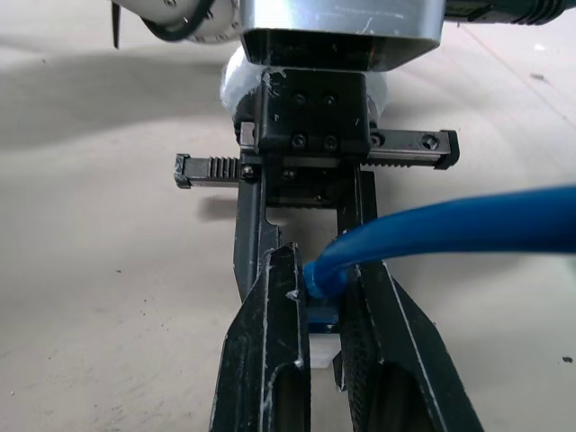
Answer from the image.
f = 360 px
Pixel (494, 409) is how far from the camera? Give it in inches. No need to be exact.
4in or so.
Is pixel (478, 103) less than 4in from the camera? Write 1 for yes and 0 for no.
0
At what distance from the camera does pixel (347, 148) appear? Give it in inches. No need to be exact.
Somewhere near 4in.
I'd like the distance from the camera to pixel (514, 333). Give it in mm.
About 128mm from the camera.
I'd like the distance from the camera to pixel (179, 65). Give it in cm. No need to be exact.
Roughly 21cm.
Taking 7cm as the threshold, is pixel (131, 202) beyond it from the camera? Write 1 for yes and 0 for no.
1
